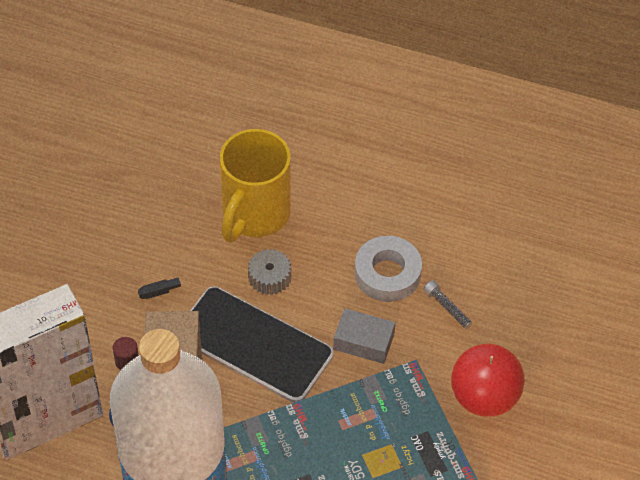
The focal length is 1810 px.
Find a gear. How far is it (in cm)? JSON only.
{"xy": [269, 272], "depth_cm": 175.4}
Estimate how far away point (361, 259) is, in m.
1.764
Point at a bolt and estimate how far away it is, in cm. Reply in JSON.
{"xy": [446, 303], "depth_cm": 174.6}
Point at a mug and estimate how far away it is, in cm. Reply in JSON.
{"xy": [254, 200], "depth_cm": 174.9}
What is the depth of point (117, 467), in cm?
165.5
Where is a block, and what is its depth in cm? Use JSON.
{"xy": [364, 336], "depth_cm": 171.0}
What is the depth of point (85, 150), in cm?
185.9
